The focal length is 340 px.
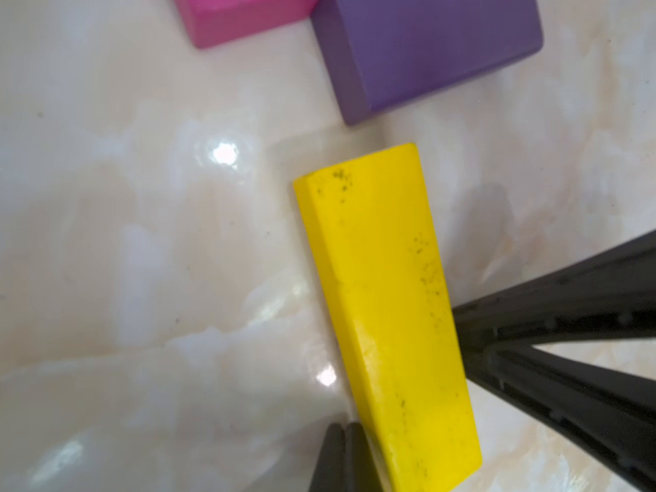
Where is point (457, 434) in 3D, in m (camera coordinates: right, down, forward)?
(0.035, 0.047, 0.088)

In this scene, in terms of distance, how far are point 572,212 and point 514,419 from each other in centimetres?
7.6

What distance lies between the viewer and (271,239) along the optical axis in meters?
0.09

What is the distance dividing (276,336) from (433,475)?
5.4cm

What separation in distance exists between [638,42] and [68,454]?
22.3 cm

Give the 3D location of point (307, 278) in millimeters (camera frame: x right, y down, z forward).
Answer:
(-5, 8, 90)

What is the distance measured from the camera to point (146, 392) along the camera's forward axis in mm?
80

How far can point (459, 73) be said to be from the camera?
0.09 metres

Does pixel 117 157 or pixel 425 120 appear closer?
pixel 117 157

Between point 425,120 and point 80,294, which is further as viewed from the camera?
point 425,120

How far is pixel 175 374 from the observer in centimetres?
8.1

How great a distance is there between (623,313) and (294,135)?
83 millimetres

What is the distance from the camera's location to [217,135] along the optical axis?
0.265 feet

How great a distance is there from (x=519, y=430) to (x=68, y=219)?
0.499 feet

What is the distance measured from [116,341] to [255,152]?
0.05 metres

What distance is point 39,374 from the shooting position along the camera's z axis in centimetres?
7.3

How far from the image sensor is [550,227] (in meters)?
0.12

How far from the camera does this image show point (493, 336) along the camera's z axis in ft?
0.29

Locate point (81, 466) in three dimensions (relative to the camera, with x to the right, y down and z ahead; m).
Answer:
(-0.054, 0.046, 0.077)

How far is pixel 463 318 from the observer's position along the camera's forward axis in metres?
0.10
